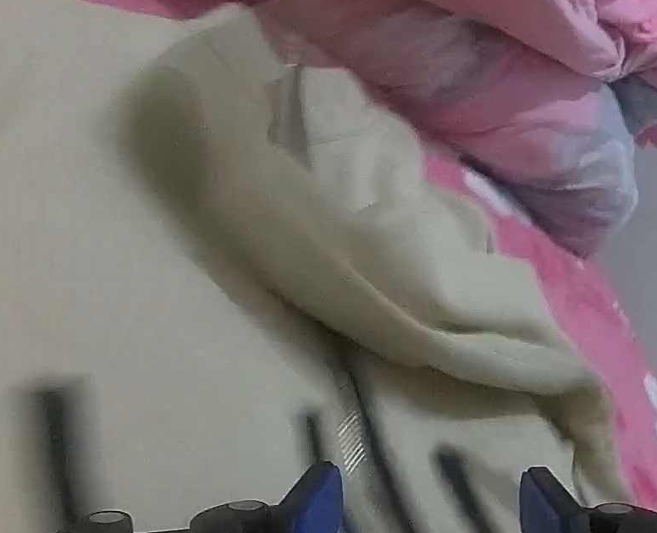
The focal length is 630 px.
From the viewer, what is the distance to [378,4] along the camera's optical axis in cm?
53.9

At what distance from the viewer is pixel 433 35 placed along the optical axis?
57.9 cm

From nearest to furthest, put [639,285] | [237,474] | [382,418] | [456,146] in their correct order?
[237,474] → [382,418] → [456,146] → [639,285]

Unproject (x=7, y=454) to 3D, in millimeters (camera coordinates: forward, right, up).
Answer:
(126, -74, -39)

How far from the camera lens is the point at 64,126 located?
22.2 centimetres

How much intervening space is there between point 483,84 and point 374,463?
1.643 ft

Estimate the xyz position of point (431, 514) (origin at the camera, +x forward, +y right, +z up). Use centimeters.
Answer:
(22.8, 3.8, -9.5)

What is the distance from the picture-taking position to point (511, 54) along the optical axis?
0.626 m

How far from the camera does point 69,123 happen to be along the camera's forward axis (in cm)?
22.5

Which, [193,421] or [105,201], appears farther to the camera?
[105,201]

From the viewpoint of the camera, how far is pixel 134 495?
0.145 metres

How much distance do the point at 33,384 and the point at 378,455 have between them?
13.7cm

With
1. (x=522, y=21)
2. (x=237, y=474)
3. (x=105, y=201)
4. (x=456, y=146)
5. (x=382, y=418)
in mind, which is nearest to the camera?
(x=237, y=474)

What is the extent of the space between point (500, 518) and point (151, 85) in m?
0.259

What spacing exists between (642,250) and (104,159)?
1705 millimetres

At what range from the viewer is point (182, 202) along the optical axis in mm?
256

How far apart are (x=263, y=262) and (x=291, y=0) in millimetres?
342

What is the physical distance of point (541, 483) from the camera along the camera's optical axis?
118 mm

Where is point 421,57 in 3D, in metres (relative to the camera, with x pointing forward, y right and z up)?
(0.587, 0.084, 0.202)

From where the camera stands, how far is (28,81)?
0.718ft

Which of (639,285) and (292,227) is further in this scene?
(639,285)

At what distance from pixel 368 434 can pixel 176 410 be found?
8.9cm
